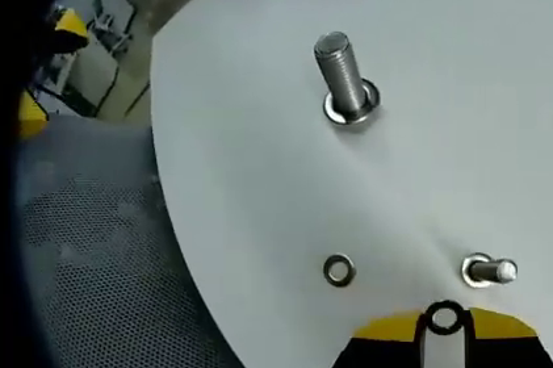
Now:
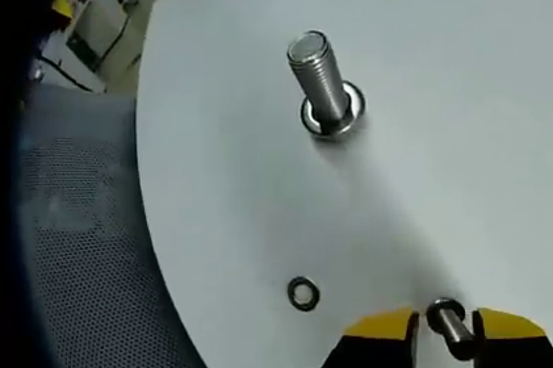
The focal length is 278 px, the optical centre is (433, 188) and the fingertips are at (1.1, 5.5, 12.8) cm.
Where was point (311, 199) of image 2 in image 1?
[338, 183]
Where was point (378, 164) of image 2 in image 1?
[397, 150]
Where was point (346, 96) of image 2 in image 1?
[363, 89]
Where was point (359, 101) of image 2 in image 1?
[374, 95]
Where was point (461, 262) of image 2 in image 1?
[480, 233]
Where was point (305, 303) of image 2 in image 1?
[341, 279]
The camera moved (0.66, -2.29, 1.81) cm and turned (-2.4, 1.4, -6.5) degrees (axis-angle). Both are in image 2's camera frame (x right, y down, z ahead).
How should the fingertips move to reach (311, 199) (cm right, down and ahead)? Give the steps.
Match in image 1: (338, 183)
Lens distortion: small
Corrected for the turn = (338, 183) rotated by (2.4, -1.4, 6.5) degrees = (332, 160)
Shift in y = 160 - 199 = -39 px
Pixels from centre = 160 - 188 = -28 px
Depth = (focal length * move down - pixels from centre * move ahead) / shift = (278 * (-2.29) - (-28) * 1.81) / (-39) = (-636.62 - (-50.68)) / (-39) = -585.94 / (-39) = 15.0 cm
Right of the camera ~ -7.1 cm
Down from the camera ~ 0.6 cm
Offset = (right, down, depth) - fingertips = (-7.1, 0.6, 15.0) - (1.1, 5.5, 12.8) = (-8.2, -4.9, 2.2) cm
Would the fingertips close on that exact spot? no
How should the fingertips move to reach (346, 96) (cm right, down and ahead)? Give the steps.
Match in image 1: (363, 89)
Lens distortion: too large to triangulate
Estimated depth ~ 13.3 cm
Right of the camera ~ -4.5 cm
Down from the camera ~ -4.8 cm
Offset = (right, down, depth) - fingertips = (-4.5, -4.8, 13.3) - (1.1, 5.5, 12.8) = (-5.6, -10.3, 0.5) cm
Would the fingertips close on that exact spot? no
